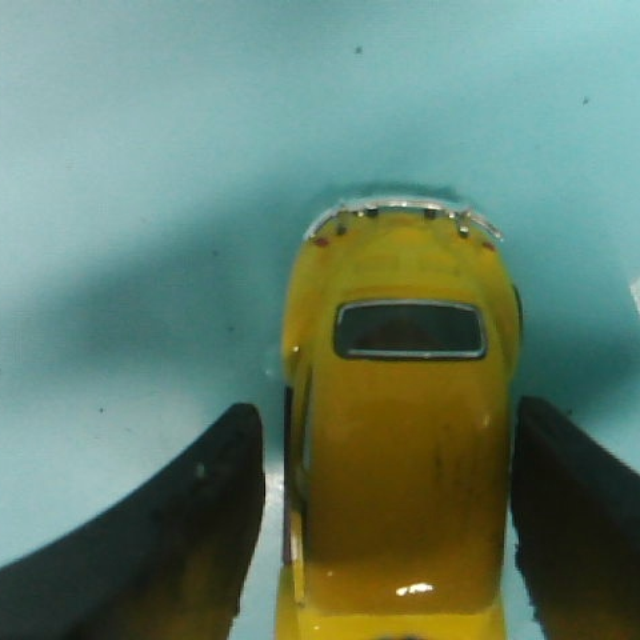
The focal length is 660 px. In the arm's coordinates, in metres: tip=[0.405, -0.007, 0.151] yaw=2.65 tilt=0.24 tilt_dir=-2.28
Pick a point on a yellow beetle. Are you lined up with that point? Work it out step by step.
Yellow beetle: at (402, 339)
Spot straight below the gripper: (383, 480)
Offset right in the image ~ 0.001 m
Offset up in the image ~ 0.026 m
Image right, in the arm's axes = (cos(yaw), sin(yaw)) = (cos(2.65), sin(2.65)) = (-0.882, 0.472)
Image up, in the arm's axes = (-sin(yaw), cos(yaw)) = (-0.472, -0.882)
Move = offset right * image right + offset up * image up = 0.001 * (-0.882, 0.472) + 0.026 * (-0.472, -0.882) = (-0.013, -0.022) m
Goal = tip + move = (0.405, -0.007) + (-0.013, -0.022) = (0.392, -0.029) m
Distance to move = sqrt((-0.013)**2 + (-0.022)**2) = 0.026 m
Lined up (within 0.02 m)? 0.026 >= 0.02, so no
